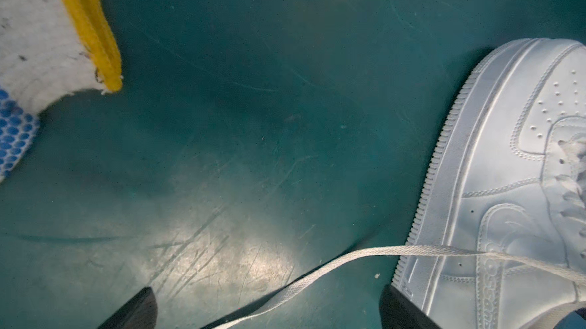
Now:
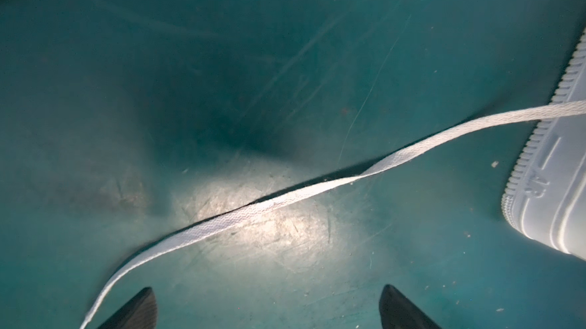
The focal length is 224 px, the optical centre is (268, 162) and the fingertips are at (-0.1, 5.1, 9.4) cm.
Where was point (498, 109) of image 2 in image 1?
[369, 242]
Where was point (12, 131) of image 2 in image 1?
out of view
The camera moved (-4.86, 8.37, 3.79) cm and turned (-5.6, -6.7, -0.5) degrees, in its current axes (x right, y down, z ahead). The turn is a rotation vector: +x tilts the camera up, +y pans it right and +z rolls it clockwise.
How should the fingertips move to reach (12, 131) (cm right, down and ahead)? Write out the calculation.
In image 1: out of view, so can't triangulate
Depth ≈ 10.1 cm
Right of the camera = (x − centre x) × depth / focal length = (12 − 268) × 10.1 / 224 = -11.5 cm
Down from the camera = (y − centre y) × depth / focal length = (131 − 162) × 10.1 / 224 = -1.4 cm
From the fingertips = (right, down, depth) − fingertips = (-11.5, -1.4, 10.1) − (-0.1, 5.1, 9.4) = (-11.4, -6.5, 0.7) cm
Between the fingers? no
